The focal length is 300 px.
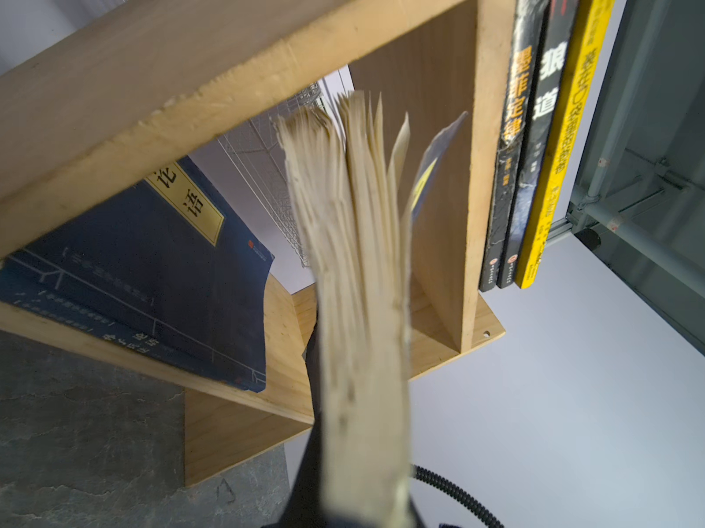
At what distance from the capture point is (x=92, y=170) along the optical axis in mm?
89

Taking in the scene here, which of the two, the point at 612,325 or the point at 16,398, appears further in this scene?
the point at 612,325

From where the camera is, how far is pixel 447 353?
40.0 cm

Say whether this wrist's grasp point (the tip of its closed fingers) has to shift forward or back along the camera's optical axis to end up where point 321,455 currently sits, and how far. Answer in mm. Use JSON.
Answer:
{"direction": "back", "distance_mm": 26}

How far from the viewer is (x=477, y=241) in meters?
0.204

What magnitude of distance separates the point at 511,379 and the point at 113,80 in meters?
0.839

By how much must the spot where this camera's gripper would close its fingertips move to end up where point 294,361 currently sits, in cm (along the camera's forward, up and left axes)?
(29.8, -7.2, 7.3)

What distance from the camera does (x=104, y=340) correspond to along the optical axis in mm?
145

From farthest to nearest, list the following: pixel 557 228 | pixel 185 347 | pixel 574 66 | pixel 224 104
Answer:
1. pixel 557 228
2. pixel 185 347
3. pixel 574 66
4. pixel 224 104

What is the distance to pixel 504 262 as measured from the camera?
231 millimetres

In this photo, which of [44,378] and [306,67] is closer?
[306,67]

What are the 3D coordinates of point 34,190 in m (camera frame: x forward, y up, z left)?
(0.088, 0.021, 0.099)

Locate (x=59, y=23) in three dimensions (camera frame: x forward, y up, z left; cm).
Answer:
(31.1, 24.9, 32.5)

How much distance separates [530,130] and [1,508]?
1.501ft

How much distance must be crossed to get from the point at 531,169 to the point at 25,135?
234 millimetres

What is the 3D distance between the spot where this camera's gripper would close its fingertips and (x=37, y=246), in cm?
13.5

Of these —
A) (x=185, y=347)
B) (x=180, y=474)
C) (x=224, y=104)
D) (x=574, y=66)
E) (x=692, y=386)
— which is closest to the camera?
(x=224, y=104)

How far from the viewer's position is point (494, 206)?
7.12 inches

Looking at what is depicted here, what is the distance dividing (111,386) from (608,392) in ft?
3.010

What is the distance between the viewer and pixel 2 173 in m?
0.098

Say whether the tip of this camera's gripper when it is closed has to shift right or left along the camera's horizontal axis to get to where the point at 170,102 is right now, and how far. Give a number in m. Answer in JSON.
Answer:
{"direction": "left", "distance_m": 0.050}

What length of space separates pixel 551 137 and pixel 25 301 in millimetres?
246

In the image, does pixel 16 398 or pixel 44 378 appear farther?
pixel 44 378

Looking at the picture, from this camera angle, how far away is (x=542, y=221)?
19.5 centimetres

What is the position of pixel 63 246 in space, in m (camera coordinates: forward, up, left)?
(0.123, 0.007, 0.125)

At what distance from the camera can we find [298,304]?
1.630 ft

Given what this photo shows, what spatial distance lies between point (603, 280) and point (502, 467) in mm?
512
